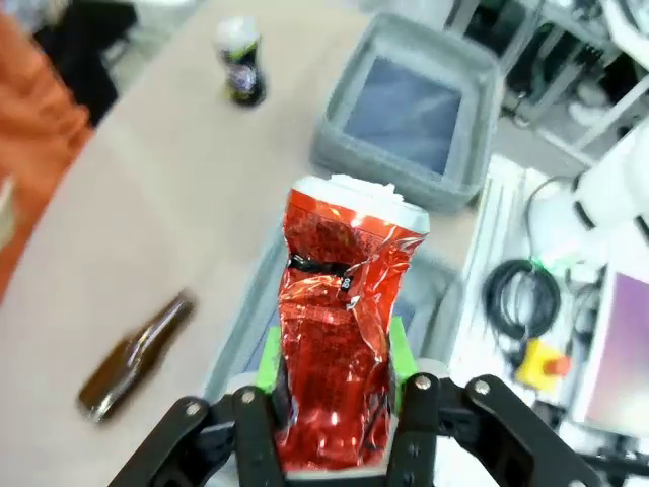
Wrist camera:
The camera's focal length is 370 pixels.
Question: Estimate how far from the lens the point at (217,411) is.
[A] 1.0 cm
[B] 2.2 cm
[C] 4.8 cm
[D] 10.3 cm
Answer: [D] 10.3 cm

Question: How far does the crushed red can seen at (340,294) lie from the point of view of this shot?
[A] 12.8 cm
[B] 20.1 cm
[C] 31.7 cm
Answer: [A] 12.8 cm

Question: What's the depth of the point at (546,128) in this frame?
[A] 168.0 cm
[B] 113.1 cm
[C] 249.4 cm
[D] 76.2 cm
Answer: [A] 168.0 cm

